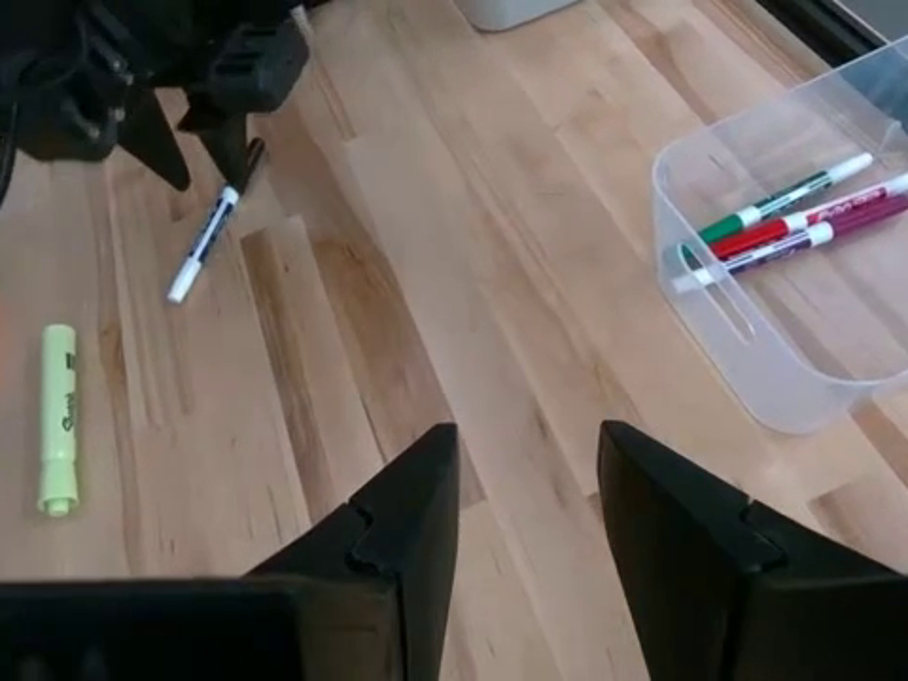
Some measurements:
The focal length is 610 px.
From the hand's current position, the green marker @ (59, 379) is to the left.
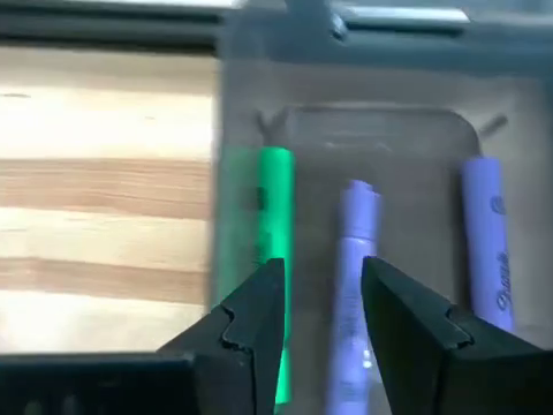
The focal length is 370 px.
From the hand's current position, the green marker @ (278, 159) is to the left.
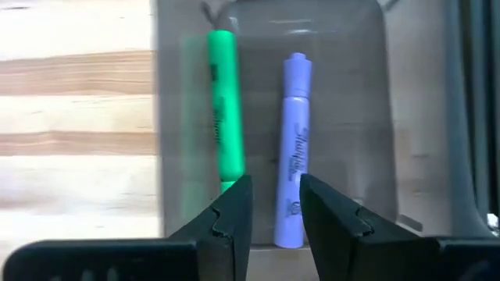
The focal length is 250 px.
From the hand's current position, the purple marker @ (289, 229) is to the right.
